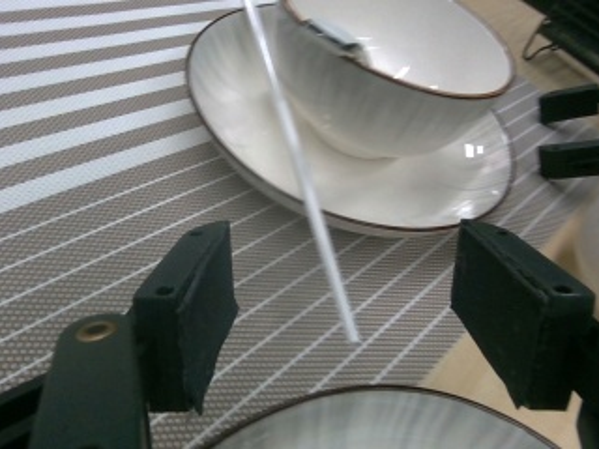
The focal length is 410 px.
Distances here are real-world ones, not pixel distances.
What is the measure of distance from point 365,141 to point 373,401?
110 millimetres

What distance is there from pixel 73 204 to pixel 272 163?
90 mm

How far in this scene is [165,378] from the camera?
0.070 metres

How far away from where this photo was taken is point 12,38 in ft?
0.716

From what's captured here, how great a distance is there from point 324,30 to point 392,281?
4.46 inches

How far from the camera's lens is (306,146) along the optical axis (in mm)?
219

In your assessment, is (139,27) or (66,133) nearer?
(66,133)

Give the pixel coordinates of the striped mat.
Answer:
[29, 159]

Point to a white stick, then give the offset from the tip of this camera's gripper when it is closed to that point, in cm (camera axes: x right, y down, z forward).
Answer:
(302,176), offset (-1.0, -2.6, 4.7)

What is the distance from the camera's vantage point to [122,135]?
7.79 inches

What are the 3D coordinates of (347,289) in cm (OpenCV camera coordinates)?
(2.1, 2.9, 17.9)

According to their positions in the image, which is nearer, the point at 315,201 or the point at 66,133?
the point at 315,201

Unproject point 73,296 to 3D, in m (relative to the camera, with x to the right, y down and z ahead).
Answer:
(-0.081, 0.026, 0.147)

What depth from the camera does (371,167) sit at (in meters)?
0.220

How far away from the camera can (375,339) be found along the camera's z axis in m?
0.168

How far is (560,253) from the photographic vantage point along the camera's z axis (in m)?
0.232

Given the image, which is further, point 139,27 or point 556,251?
point 139,27

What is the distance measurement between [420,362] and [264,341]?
2.58 inches

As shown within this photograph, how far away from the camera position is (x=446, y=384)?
164 mm
